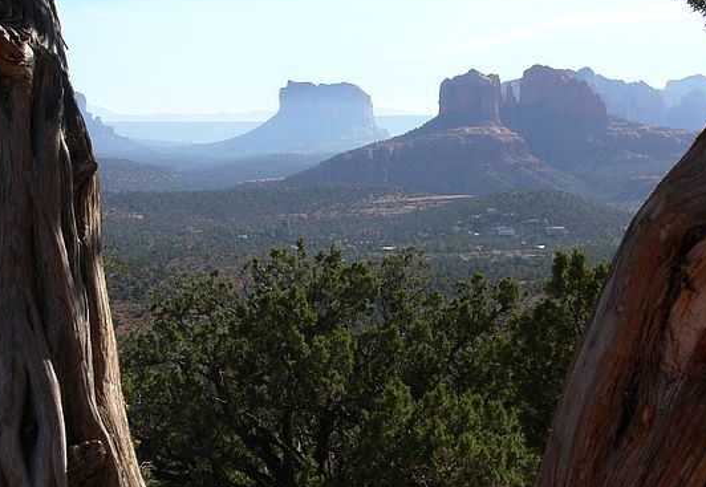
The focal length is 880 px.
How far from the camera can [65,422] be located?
206 cm

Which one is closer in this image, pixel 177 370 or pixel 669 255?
pixel 669 255

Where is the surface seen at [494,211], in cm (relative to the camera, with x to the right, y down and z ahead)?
(1248, -283, 7761)

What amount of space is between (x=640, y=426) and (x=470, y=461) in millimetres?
6817

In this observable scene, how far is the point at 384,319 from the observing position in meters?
12.7

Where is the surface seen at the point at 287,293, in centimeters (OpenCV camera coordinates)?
(-86, 66, 1177)

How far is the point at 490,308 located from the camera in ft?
41.8

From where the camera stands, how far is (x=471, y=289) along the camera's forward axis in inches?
511

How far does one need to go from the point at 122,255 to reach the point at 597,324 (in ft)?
167

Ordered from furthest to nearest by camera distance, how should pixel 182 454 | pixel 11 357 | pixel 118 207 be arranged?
1. pixel 118 207
2. pixel 182 454
3. pixel 11 357

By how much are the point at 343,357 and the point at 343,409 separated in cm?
84

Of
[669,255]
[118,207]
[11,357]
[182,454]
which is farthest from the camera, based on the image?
[118,207]

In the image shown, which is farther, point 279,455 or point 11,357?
point 279,455

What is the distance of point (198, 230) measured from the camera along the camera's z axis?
228 feet

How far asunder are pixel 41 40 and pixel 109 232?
62.7 m

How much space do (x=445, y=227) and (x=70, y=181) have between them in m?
72.7

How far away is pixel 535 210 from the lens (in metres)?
73.9

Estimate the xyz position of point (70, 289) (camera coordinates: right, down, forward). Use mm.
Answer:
(-651, 105, 2085)

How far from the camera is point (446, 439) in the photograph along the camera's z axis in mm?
8918

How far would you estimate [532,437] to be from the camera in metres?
8.35

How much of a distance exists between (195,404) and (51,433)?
921 centimetres

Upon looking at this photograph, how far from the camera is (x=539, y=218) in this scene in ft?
236

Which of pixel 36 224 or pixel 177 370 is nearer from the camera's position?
pixel 36 224
